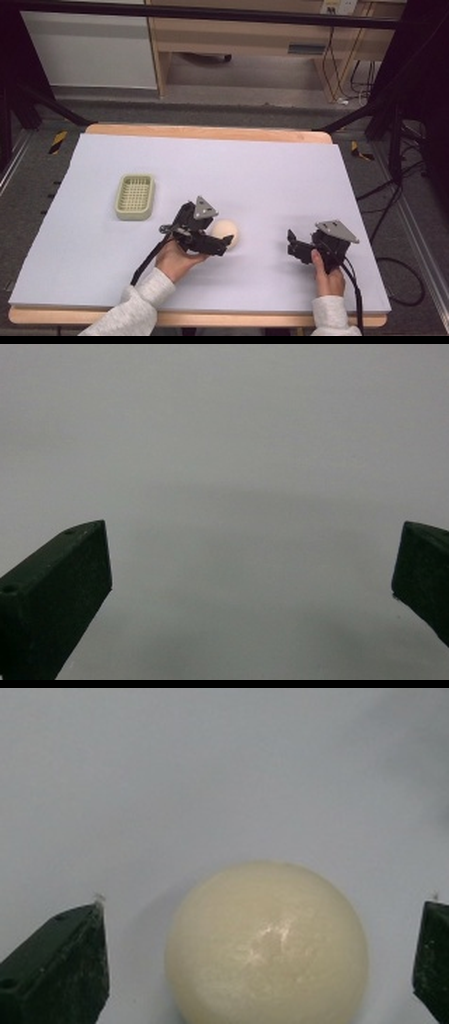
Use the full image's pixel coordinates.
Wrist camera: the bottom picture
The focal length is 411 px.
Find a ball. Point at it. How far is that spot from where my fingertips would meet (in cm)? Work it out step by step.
Where the fingertips would meet: pixel (254, 930), depth ≈ 11.4 cm
Ball: pixel (268, 960), depth ≈ 12.2 cm
Forward = object depth - fingertip depth = 12.2 - 11.4 = 0.8 cm
Right of the fingertips ≈ 0.5 cm
Down from the fingertips ≈ 1.0 cm
Straight-line distance = √(forward² + right² + down²) = √(0.8² + 0.5² + 1.0²) = 1.4 cm
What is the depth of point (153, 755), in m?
0.218
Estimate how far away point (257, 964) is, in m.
0.121
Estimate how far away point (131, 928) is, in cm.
16.5
